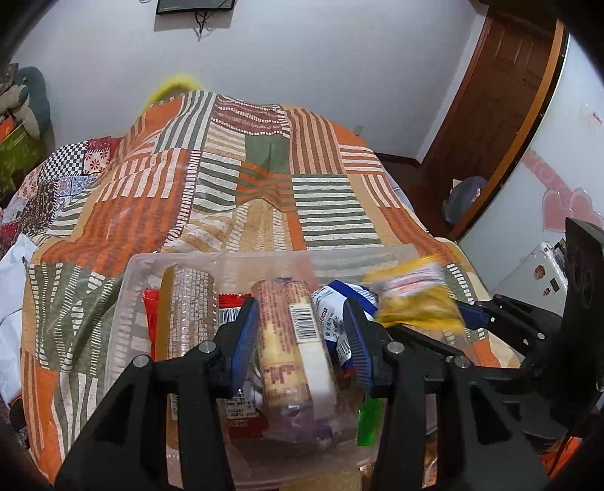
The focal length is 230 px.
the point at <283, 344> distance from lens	13.2 centimetres
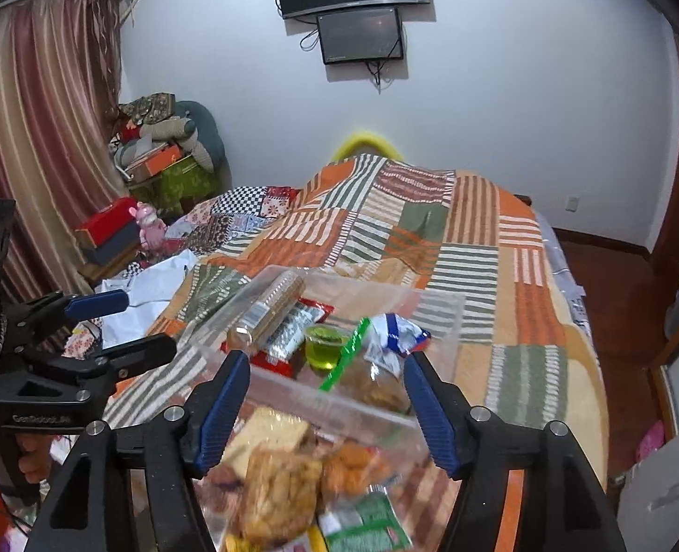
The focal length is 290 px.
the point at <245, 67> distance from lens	126.5 centimetres
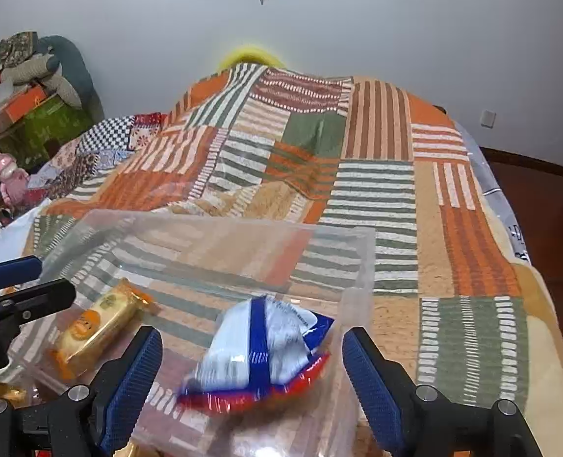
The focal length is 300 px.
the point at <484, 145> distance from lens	143.3 centimetres
